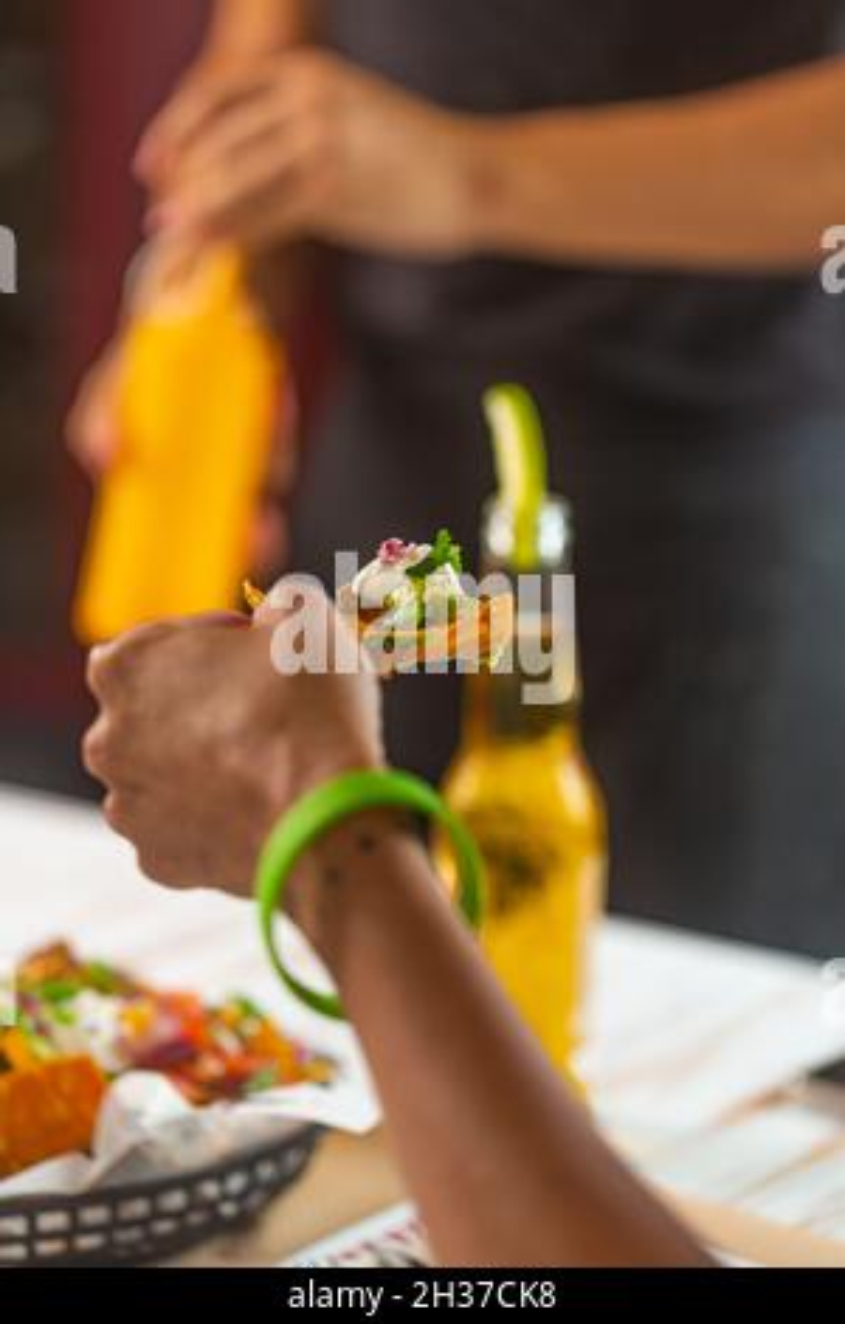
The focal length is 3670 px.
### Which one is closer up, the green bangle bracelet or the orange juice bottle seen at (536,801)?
the green bangle bracelet

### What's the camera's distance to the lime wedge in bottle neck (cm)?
about 136.0 cm

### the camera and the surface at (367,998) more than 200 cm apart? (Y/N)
N

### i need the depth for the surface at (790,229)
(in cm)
about 187.1 cm

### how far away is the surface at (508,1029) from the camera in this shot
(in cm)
about 99.1 cm

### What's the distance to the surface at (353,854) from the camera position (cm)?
about 100.7 cm

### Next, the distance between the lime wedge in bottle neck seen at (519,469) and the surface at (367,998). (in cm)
about 40.2 cm

